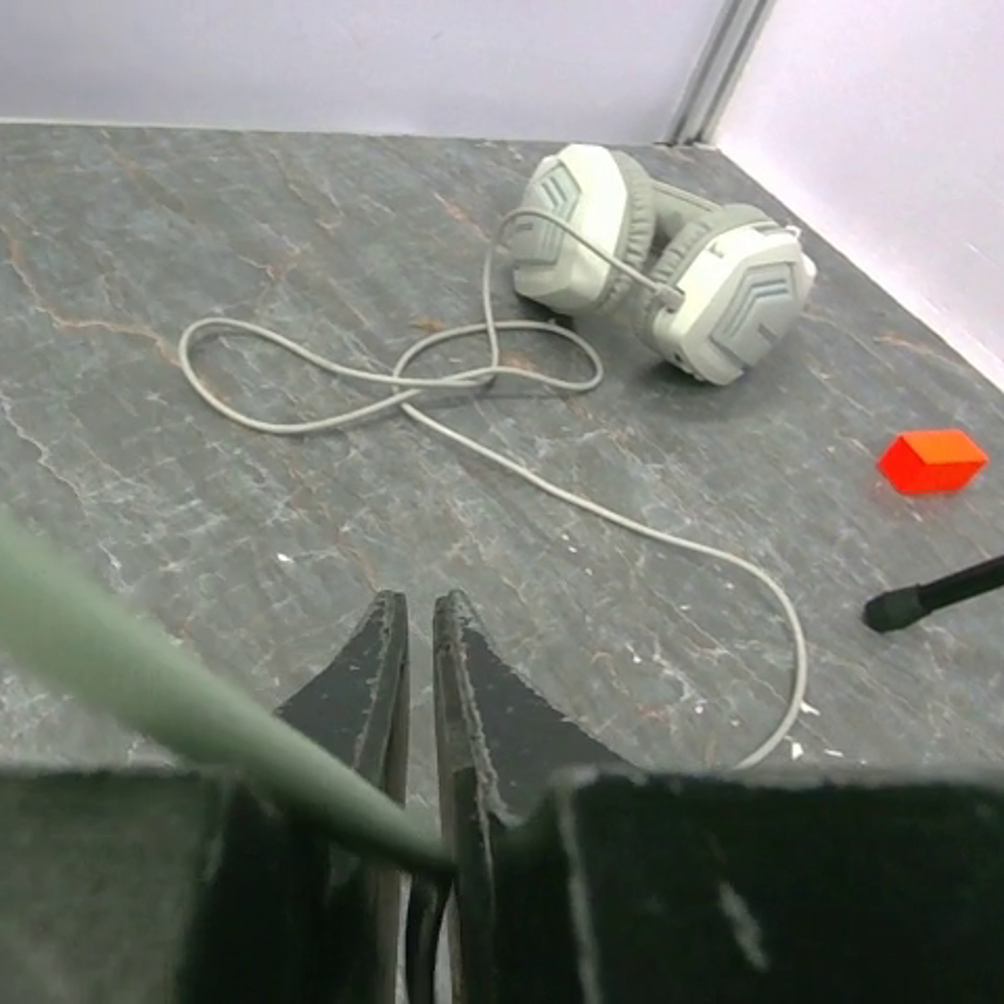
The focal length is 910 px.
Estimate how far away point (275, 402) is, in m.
0.432
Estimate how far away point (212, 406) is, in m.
0.420
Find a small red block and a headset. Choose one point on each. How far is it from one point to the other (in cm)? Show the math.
Small red block: at (931, 461), depth ≈ 49.7 cm
Headset: at (714, 308), depth ≈ 46.0 cm
Offset in the image plane ≈ 15.3 cm
Depth offset = 49.7 − 46.0 = 3.7 cm
Straight-line distance = √(offset in the image plane² + depth offset²) = √(15.3² + 3.7²) = 15.7 cm
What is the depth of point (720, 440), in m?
0.503
